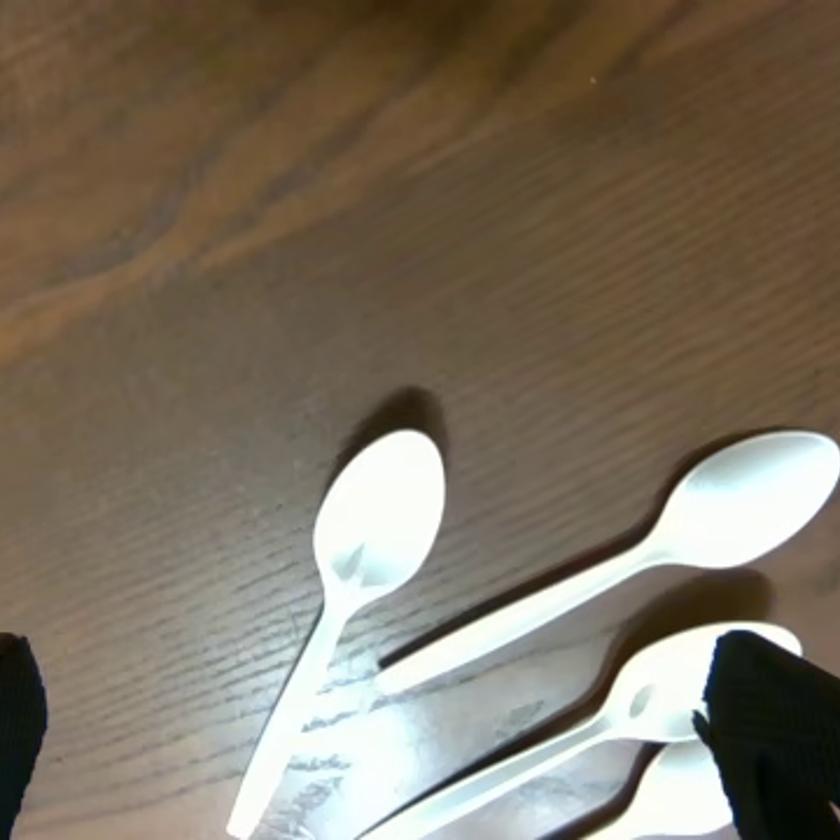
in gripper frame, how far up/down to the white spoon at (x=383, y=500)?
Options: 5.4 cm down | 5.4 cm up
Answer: 5.4 cm down
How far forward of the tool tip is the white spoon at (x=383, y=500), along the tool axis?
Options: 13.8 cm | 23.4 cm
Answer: 13.8 cm
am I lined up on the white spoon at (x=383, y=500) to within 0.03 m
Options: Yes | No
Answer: No
